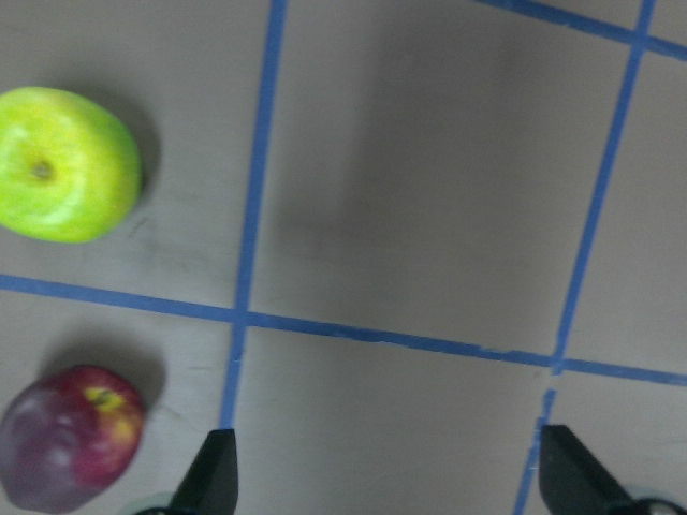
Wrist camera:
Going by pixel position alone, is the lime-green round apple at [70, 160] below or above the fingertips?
above
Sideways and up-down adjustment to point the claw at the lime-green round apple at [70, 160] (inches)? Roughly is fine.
left: 6 inches, up: 4 inches
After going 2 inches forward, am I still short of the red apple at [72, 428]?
yes
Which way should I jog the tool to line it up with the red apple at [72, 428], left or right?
left
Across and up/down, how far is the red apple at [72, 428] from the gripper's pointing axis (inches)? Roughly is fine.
left: 6 inches, down: 2 inches
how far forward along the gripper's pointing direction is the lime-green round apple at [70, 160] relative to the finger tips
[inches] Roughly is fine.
4 inches
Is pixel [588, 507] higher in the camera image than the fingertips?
no
